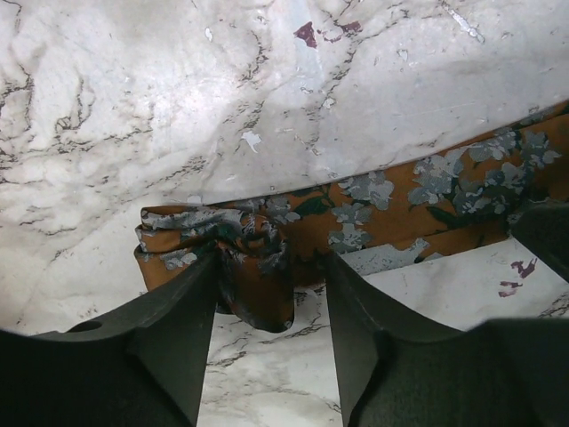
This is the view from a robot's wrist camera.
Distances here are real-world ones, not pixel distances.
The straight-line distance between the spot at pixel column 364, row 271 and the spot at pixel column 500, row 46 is 104 millimetres.
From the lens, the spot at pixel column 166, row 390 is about 82 millimetres away.
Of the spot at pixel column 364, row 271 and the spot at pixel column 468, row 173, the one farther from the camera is the spot at pixel column 364, row 271.
